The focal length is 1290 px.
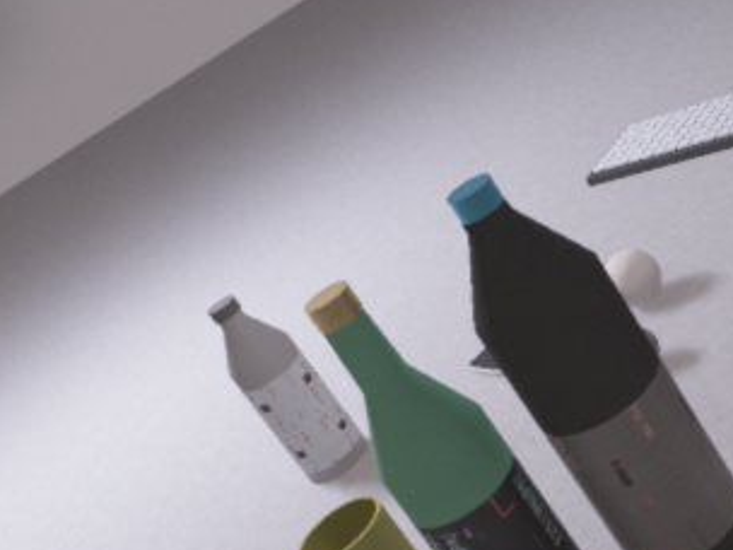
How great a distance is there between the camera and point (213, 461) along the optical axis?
5.098 ft

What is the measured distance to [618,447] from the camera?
0.766 metres

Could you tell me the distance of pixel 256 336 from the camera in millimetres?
1280

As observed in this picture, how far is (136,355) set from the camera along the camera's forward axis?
7.059 feet

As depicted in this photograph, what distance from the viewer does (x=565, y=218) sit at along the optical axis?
1553 mm

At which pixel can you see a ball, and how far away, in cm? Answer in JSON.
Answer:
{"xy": [635, 276], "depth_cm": 119.5}

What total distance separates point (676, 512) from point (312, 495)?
589 millimetres

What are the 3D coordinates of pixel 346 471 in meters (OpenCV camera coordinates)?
(-0.018, 0.195, 1.314)

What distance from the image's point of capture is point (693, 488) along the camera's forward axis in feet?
2.563

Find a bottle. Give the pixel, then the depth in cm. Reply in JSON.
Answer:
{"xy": [476, 507], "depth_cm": 78.0}

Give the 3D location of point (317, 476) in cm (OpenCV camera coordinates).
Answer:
(-4.7, 20.0, 132.0)

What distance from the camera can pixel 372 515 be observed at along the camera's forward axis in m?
1.048

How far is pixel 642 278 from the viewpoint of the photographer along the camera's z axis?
119.5cm
